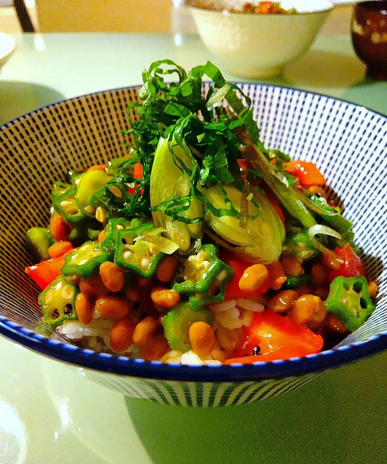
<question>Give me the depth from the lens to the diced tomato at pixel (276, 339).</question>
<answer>21.9cm</answer>
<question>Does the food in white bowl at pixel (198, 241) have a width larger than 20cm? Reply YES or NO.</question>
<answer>NO</answer>
